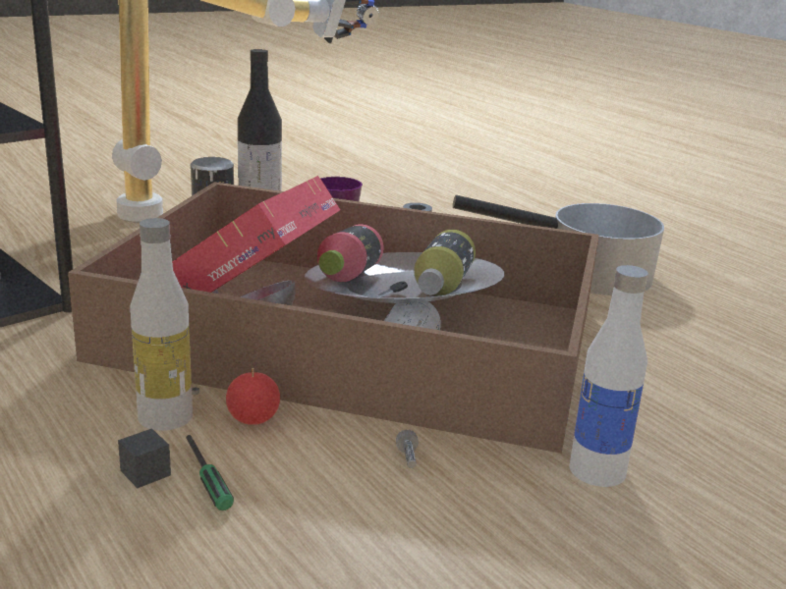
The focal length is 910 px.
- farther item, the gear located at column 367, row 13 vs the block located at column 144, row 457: the gear
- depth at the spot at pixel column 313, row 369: 1043 millimeters
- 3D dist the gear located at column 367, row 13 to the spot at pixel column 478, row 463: 1139 millimeters
